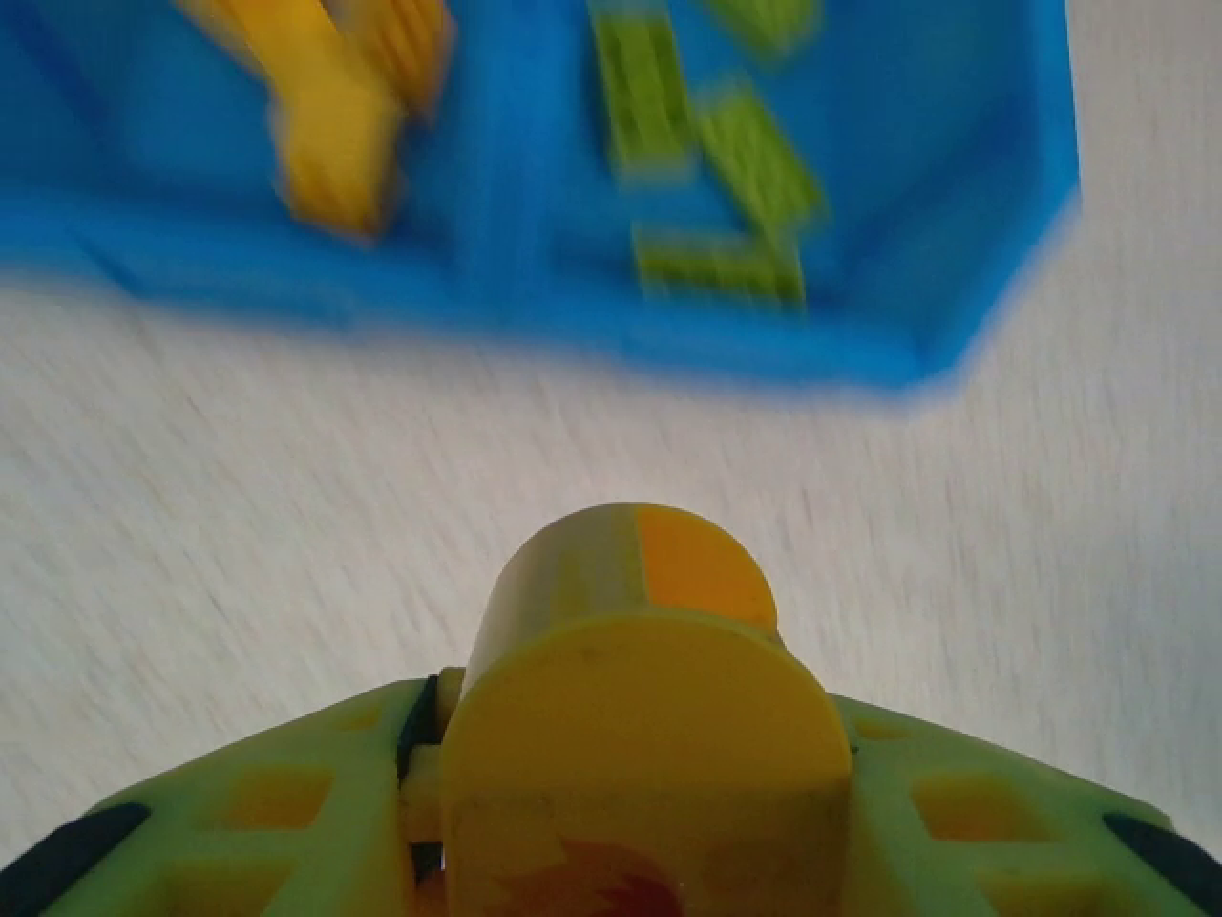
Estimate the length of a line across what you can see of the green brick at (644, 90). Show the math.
Actual size ≈ 3.2 cm
Opposite edges: (604, 96), (683, 86)
Size in the image = √((683 - 604)² + (96 - 86)²) = 80 px
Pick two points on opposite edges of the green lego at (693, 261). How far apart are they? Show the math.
Actual size ≈ 6.4 cm
Opposite edges: (634, 252), (802, 280)
Size in the image = √((802 - 634)² + (280 - 252)²) = 170 px
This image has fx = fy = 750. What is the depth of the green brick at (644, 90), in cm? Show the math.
Distance from the camera = focal length × actual size / size in the image = 750 × 3.2 / 80 = 30.0 cm
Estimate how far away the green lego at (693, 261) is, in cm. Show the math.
Distance from the camera = focal length × actual size / size in the image = 750 × 6.4 / 170 = 28.2 cm
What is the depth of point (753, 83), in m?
0.32
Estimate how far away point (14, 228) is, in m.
0.20
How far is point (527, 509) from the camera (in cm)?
26.7
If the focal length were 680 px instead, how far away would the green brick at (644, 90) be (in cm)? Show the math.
Distance from the camera = focal length × actual size / size in the image = 680 × 3.2 / 80 = 27.2 cm
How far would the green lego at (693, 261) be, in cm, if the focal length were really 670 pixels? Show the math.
Distance from the camera = focal length × actual size / size in the image = 670 × 6.4 / 170 = 25.2 cm
